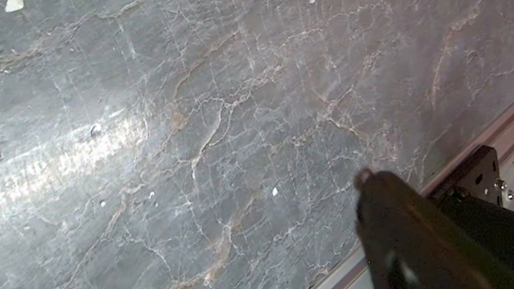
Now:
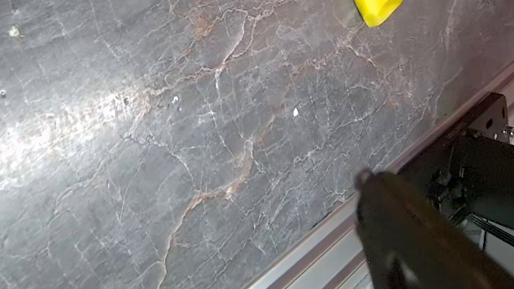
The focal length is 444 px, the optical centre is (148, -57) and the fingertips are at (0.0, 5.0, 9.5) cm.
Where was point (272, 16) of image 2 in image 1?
[249, 100]
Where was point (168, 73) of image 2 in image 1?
[144, 170]
